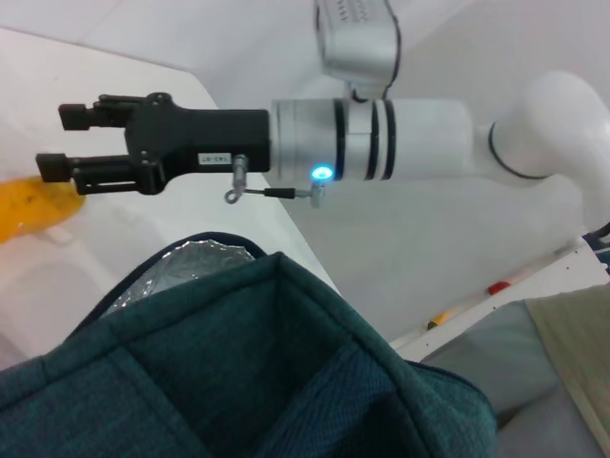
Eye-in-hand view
(1) Report the depth difference of point <187, 72> with respect to the banana @ <29, 205>. Measure in millimeters. Roughly is fine. Just the number.
Solution: 426
(2) Determine the distance from the banana @ <29, 205> to point <58, 44>. Measure in millimeters. Roughly is fine. Just the number.
Solution: 252
(3) Which of point <571, 214> and point <104, 246> is the camera farther from?
Solution: point <571, 214>
(4) Which object lies further away from the lens, point <58, 44> or point <419, 43>?
Solution: point <419, 43>
(5) Give me the direct distance from point <187, 72> to point <264, 56>. Measure in millimeters. Roughly is fine. Just the number.
Solution: 166
(6) What depth would a depth sensor at the camera report for point <563, 30>, in millimeters? Roughly is fine. Just the number.
Solution: 1378
(7) How far away from the viewer does point <264, 56> sit, in millimeters? Roughly is fine. Just the number.
Solution: 918
